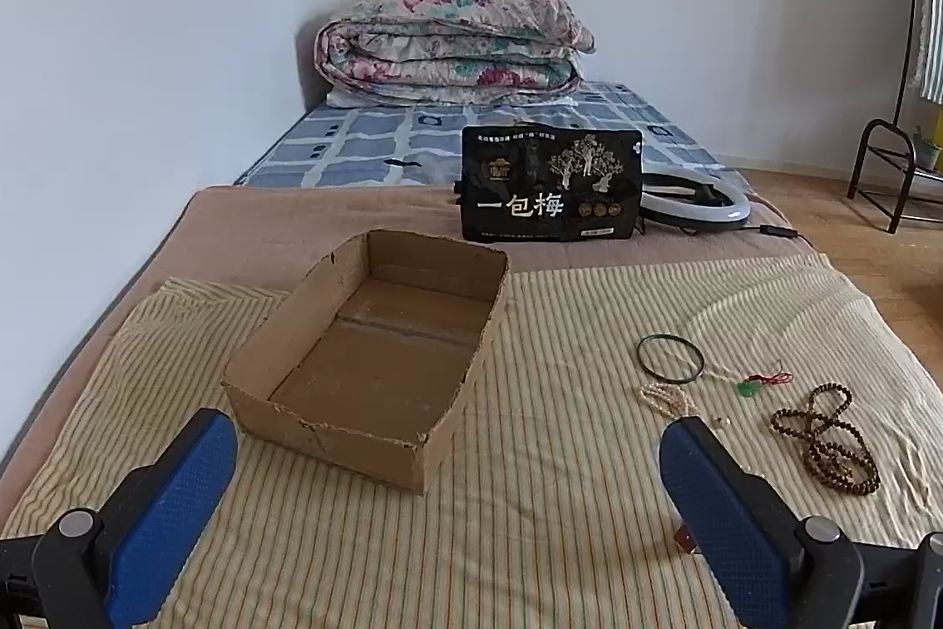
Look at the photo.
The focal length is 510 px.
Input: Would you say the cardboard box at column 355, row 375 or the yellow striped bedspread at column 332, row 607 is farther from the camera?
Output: the cardboard box
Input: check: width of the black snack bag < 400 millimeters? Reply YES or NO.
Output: YES
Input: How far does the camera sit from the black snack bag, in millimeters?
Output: 633 millimeters
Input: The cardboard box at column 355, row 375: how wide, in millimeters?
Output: 179 millimeters
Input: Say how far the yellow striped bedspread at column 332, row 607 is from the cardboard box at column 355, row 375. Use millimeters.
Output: 212 millimeters
